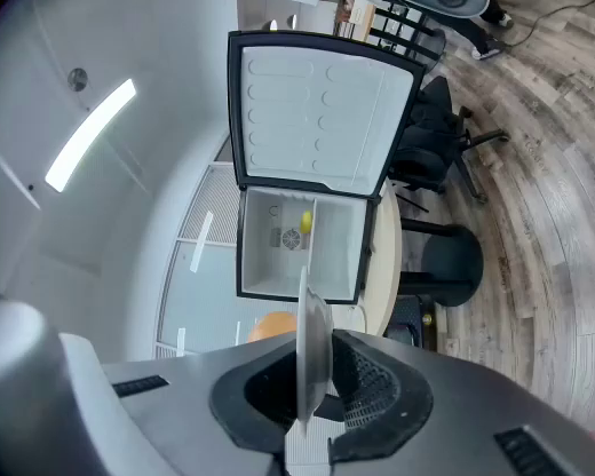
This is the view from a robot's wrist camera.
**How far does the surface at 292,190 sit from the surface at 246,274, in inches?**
13.2 inches

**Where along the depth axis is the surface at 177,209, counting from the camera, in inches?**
74.9 inches

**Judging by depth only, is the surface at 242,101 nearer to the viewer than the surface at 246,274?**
yes

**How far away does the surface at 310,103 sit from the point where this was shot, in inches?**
13.6 inches

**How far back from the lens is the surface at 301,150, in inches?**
17.2 inches

